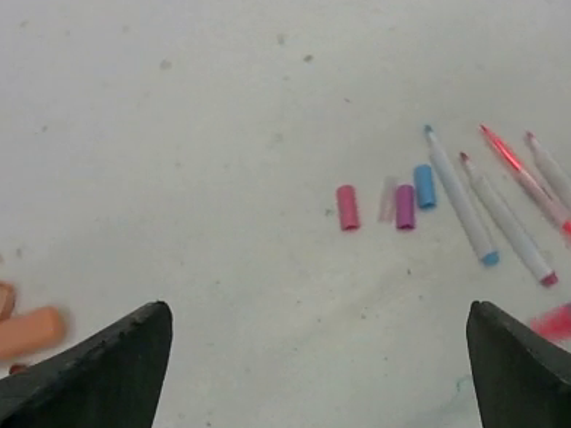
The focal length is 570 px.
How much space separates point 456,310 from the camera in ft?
1.225

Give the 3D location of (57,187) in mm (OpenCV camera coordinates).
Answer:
(-158, -19, 420)

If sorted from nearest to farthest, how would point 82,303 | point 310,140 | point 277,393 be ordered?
1. point 277,393
2. point 82,303
3. point 310,140

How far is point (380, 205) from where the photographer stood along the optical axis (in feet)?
1.307

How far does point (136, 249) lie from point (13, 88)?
0.160 m

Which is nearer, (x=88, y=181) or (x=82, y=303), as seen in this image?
(x=82, y=303)

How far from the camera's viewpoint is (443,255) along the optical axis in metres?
0.386

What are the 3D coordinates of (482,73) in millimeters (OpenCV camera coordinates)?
(153, -110, 427)

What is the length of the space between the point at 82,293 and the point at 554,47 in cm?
39.6

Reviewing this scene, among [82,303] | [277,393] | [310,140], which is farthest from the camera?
[310,140]

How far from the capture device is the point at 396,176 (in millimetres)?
405

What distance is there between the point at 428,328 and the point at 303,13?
26.2 centimetres

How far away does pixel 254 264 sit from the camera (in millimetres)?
393

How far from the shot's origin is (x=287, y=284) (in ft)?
1.271

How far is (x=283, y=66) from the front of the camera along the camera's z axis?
0.439m

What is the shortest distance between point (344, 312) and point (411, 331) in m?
0.047

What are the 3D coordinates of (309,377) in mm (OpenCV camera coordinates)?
(16, 106, 368)

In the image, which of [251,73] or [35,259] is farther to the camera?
[251,73]

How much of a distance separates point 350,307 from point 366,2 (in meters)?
0.246

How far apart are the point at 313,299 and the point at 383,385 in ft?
0.238

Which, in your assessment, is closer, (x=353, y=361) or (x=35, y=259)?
(x=353, y=361)

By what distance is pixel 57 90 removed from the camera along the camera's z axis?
444 millimetres

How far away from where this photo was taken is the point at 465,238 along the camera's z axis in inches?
15.27
